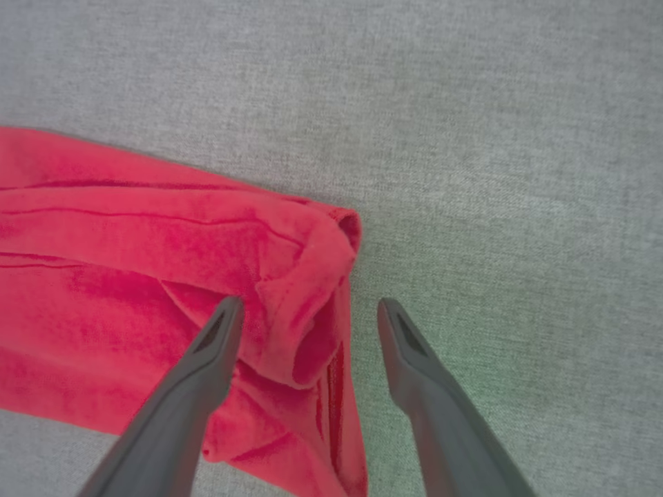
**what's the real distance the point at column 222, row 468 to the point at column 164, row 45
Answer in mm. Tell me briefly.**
That's roughly 188 mm.

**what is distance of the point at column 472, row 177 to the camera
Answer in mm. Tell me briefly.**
It's roughly 134 mm from the lens.

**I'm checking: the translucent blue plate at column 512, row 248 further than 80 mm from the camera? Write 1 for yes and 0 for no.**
I can't spot any translucent blue plate.

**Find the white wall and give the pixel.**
I can't tell, because I don't see any white wall.

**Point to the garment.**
column 70, row 276

